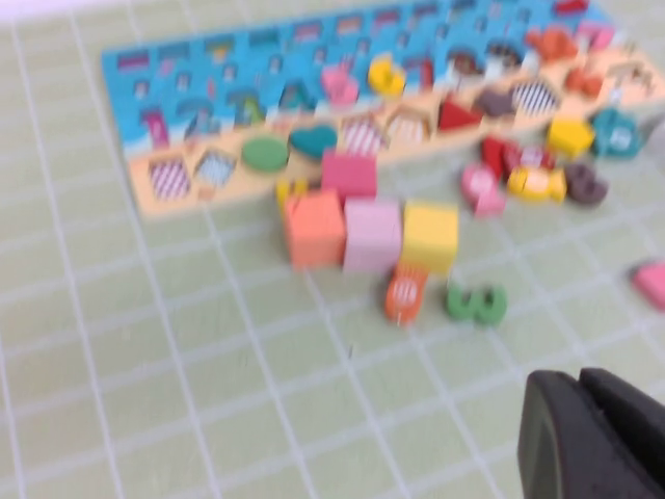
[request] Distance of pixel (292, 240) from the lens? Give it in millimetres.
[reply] 408
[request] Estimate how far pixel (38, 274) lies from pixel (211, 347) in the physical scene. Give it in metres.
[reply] 0.131
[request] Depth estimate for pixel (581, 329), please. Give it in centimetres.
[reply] 40.8
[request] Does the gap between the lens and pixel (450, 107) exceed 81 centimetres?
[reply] no
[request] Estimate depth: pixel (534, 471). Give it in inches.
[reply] 4.2
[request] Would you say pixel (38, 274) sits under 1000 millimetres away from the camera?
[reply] yes
